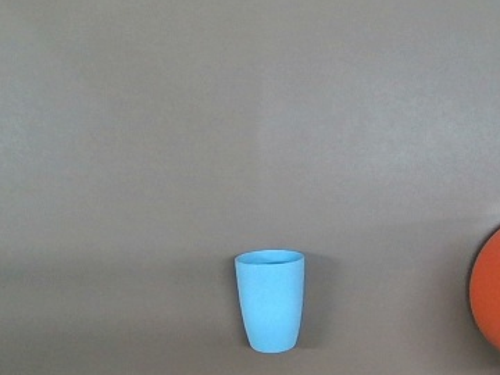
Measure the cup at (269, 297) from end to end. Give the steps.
Actual size ≈ 12.0 cm
Edge pixels: (269, 250), (269, 353)
Apparent size = 353 - 250 = 103 px
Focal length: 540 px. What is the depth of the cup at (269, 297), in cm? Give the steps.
Distance = focal length × actual size / apparent size = 540 × 12.0 / 103 = 62.9 cm
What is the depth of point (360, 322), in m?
0.654
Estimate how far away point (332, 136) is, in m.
0.622
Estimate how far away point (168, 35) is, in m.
0.608
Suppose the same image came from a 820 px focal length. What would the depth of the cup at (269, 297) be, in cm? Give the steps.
Distance = focal length × actual size / apparent size = 820 × 12.0 / 103 = 95.5 cm
